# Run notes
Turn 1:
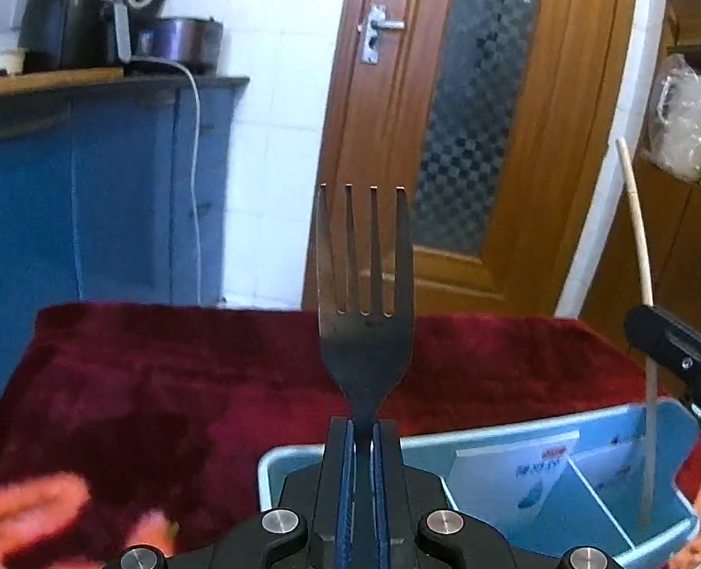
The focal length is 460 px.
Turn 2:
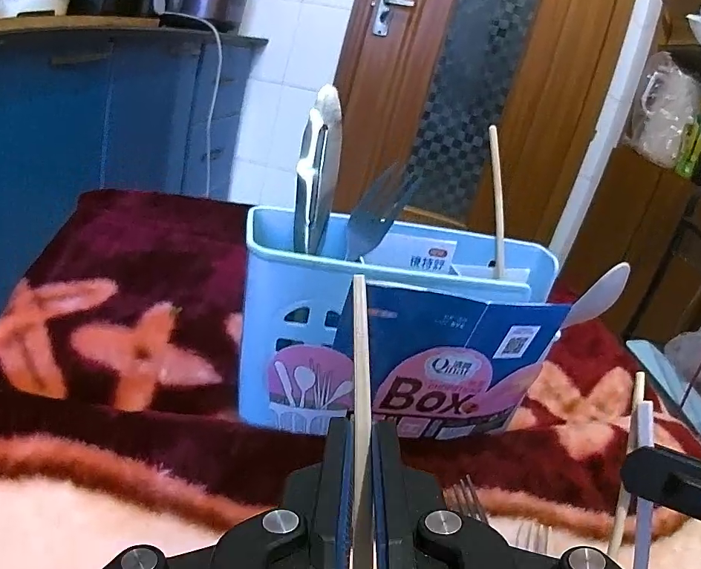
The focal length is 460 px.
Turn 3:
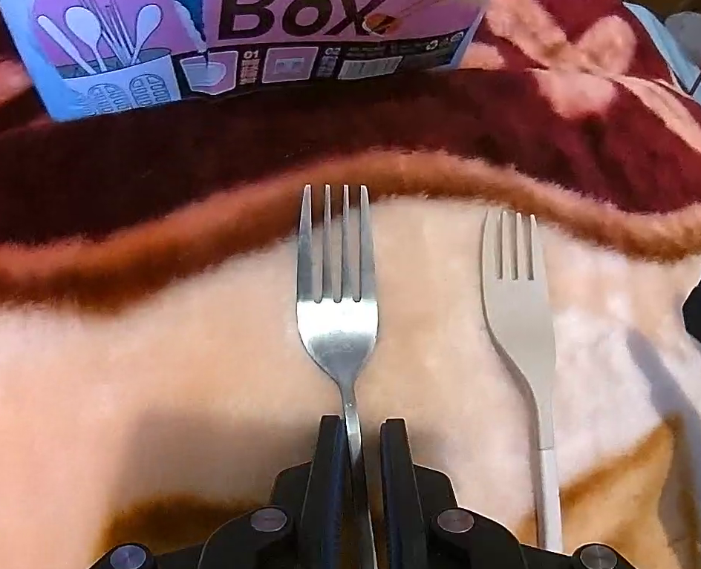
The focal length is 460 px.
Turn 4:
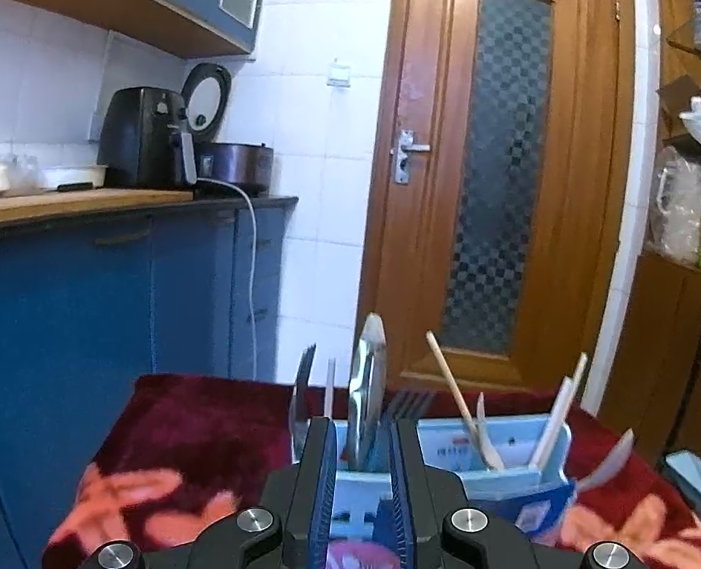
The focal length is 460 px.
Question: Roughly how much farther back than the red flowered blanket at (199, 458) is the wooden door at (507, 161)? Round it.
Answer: 1.02 m

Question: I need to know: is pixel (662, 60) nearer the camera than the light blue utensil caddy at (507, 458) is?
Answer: no

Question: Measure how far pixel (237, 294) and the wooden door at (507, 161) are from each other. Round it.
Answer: 0.95 m

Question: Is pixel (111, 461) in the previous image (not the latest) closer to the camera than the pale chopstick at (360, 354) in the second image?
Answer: yes

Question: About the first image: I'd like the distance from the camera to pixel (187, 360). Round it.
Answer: 0.33 m

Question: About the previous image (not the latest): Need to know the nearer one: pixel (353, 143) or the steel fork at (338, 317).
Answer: the steel fork at (338, 317)

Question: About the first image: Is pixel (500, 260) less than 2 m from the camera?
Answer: yes

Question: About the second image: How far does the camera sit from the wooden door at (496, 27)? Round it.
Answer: 1.23 m

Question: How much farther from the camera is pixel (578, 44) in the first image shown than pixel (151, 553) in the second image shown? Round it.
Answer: 1.05 m

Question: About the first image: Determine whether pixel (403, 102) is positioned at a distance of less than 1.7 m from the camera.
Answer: yes

